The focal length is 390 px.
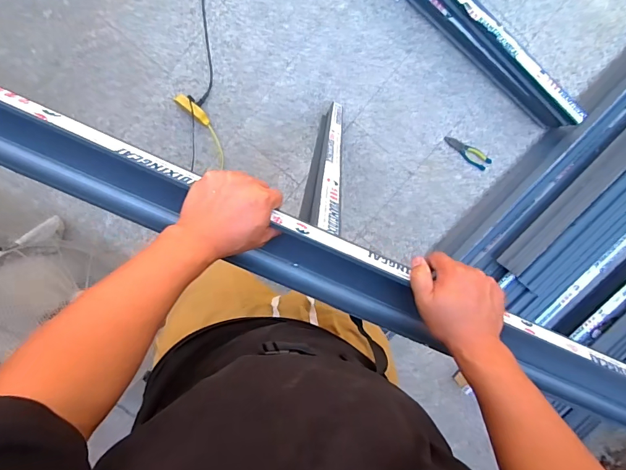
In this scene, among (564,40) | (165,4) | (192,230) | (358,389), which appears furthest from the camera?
(564,40)

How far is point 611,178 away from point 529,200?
28.2cm

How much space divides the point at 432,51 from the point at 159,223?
1.256 m

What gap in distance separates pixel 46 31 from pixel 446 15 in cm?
133.3

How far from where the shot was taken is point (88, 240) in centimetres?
138.7

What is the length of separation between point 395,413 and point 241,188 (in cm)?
29.2

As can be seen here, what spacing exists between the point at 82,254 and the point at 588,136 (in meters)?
1.860

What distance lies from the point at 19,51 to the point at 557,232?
198.8 cm

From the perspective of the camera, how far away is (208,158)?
1.373 meters

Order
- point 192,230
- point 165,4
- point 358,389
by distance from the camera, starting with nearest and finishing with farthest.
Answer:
1. point 358,389
2. point 192,230
3. point 165,4

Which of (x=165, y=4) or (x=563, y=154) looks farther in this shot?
(x=563, y=154)

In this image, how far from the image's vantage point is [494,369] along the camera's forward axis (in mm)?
460

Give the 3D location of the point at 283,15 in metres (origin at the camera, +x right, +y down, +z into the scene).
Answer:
(-0.102, -0.749, 1.313)

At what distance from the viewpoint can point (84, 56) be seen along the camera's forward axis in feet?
4.168

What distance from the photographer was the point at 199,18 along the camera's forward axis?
1.278 meters

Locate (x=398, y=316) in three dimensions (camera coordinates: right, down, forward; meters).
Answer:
(0.121, 0.117, 0.562)

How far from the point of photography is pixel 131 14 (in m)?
1.265

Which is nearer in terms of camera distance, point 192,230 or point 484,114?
point 192,230

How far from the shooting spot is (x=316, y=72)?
135.2 cm

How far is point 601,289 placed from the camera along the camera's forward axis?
1571 mm

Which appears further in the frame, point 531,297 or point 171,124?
point 531,297

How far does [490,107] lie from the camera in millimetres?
1443

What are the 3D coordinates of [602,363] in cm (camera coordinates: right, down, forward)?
(42.3, 18.9, 60.0)
